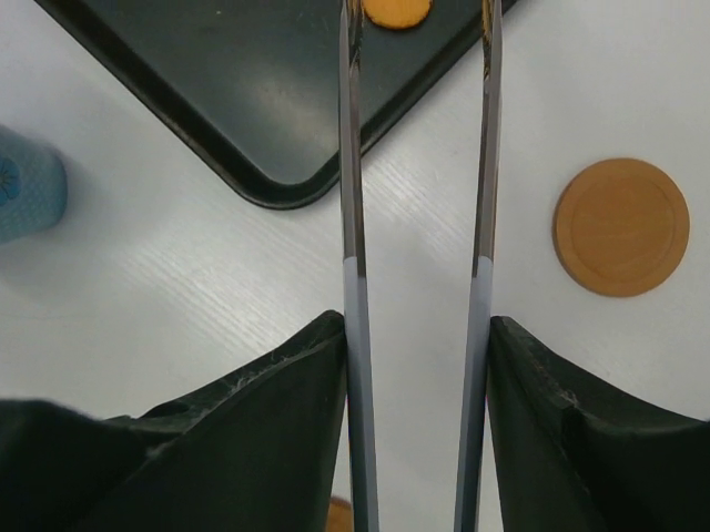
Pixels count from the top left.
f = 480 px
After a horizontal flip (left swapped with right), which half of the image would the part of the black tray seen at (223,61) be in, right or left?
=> Right
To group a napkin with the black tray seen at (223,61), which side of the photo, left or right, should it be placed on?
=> Left
